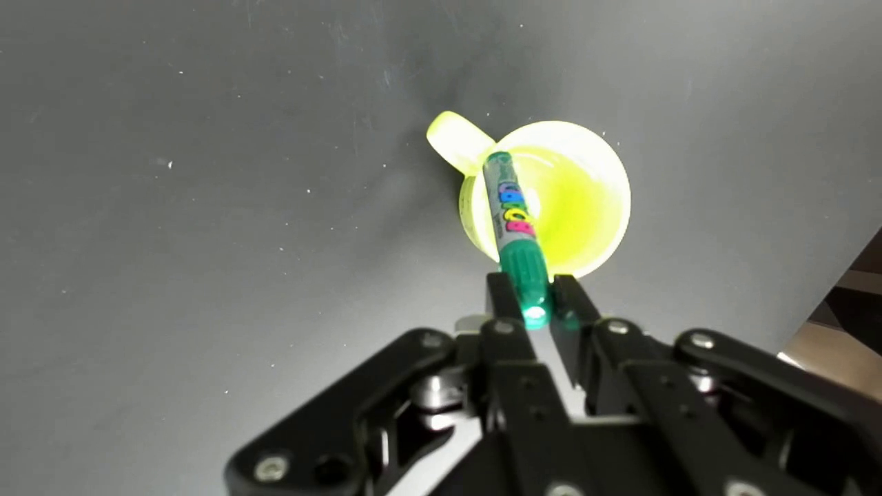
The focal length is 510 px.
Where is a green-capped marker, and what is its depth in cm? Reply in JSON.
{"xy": [521, 259], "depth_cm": 17.8}
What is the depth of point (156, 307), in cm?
36.1
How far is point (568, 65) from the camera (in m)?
0.36
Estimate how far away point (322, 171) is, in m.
0.36
